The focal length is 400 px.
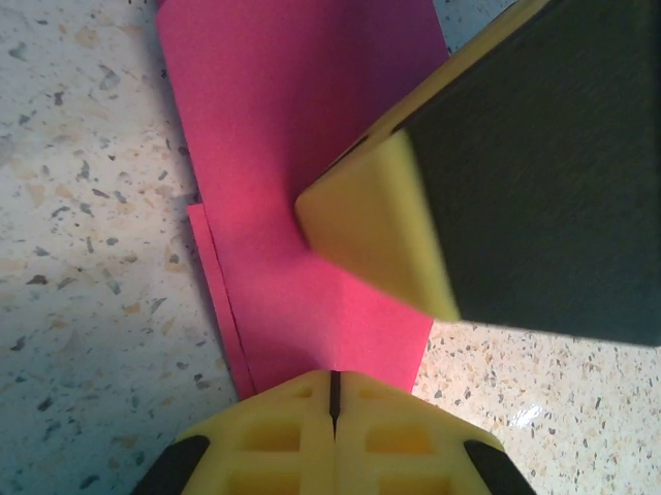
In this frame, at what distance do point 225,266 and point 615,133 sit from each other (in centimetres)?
7.1

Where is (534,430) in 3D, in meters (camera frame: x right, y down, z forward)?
(0.070, 0.063, 0.137)

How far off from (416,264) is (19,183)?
7.1 centimetres

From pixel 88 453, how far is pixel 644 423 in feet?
0.712

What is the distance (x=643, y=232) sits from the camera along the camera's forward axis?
5.3 centimetres

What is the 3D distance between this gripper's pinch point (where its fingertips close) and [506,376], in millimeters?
70

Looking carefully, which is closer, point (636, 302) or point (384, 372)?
point (636, 302)

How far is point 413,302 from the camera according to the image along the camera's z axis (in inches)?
2.87

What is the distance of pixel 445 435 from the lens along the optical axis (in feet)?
0.207

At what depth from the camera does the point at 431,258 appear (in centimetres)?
6.5

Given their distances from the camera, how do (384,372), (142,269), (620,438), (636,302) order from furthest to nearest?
1. (620,438)
2. (384,372)
3. (142,269)
4. (636,302)

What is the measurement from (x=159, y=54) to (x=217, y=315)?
58 millimetres

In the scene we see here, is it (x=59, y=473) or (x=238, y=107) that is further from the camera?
(x=238, y=107)

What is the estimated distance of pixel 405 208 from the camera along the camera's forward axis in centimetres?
6.3

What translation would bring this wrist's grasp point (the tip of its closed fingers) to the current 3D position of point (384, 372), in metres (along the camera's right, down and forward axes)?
(0.013, -0.001, 0.013)

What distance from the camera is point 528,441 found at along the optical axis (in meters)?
0.135

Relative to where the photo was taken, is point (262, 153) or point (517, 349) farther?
point (517, 349)

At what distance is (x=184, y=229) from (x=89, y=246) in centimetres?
1.8

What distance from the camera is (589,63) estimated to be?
47mm

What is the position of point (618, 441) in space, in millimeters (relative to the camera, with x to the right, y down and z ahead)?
(119, 81, 164)

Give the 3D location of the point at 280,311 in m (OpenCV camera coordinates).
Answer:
(-0.011, 0.015, 0.092)

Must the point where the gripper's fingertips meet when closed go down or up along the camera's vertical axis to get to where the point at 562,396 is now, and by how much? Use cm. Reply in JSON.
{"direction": "down", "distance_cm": 2.1}

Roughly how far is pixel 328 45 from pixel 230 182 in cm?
4.9

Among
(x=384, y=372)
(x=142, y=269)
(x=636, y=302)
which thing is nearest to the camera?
(x=636, y=302)

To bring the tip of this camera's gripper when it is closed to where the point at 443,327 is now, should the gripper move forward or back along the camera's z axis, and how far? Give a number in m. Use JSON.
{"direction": "forward", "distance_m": 0.027}

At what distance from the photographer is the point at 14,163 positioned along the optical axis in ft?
0.231

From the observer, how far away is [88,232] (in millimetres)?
75
